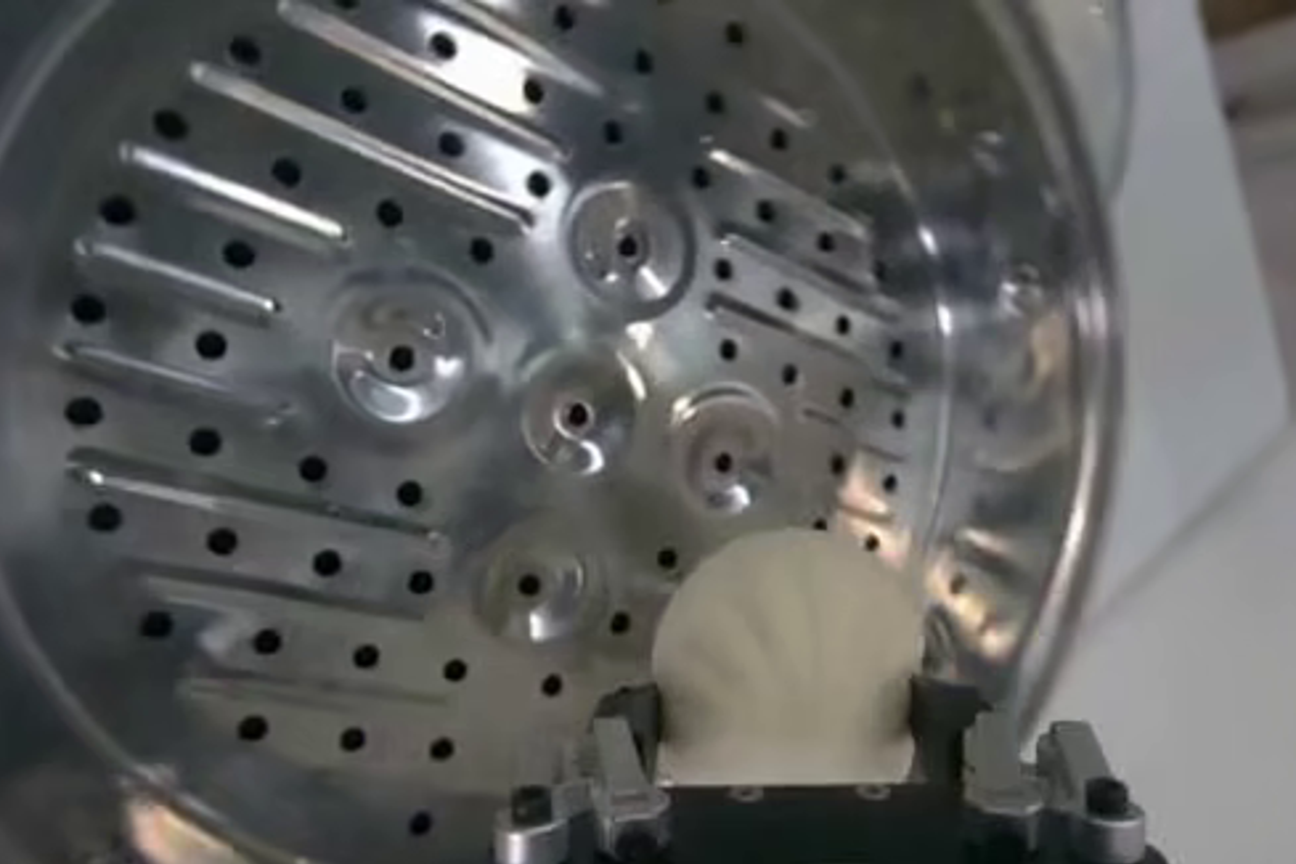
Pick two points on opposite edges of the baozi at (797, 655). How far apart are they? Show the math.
Actual span ≈ 7.1 cm
Endpoints: (653, 655), (920, 655)
Apparent span = 920 − 653 = 267 px
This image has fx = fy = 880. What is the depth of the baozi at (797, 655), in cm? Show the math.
Distance from the camera = focal length × actual span ÷ apparent span = 880 × 7.1 ÷ 267 = 23.4 cm
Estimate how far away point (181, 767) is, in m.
0.214
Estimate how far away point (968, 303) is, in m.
0.300
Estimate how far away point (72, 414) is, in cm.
19.6
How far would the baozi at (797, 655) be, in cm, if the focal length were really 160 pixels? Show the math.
Distance from the camera = focal length × actual span ÷ apparent span = 160 × 7.1 ÷ 267 = 4.3 cm
